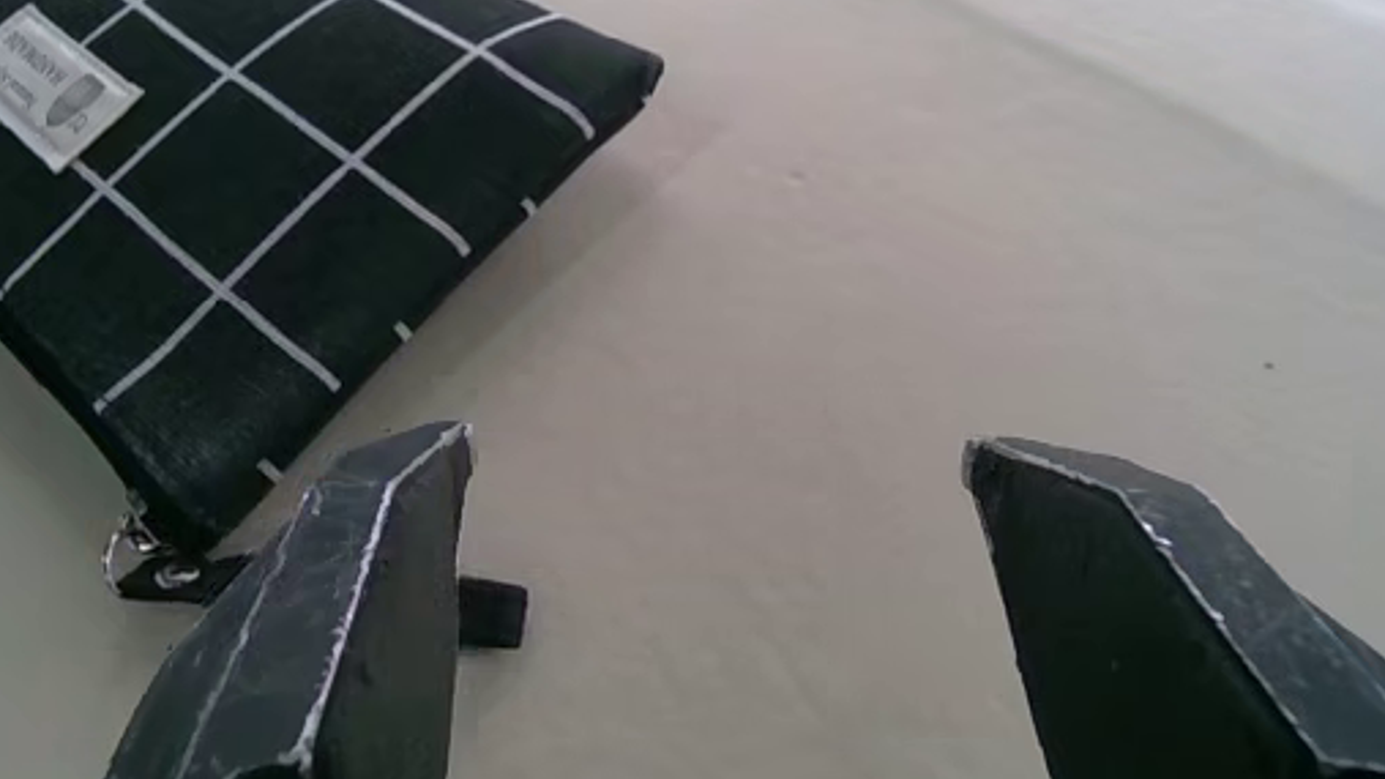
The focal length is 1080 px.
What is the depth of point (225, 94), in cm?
21.9
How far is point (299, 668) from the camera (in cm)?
6.2
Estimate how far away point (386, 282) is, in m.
0.194
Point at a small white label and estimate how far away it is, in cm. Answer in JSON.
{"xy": [31, 72], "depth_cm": 23.3}
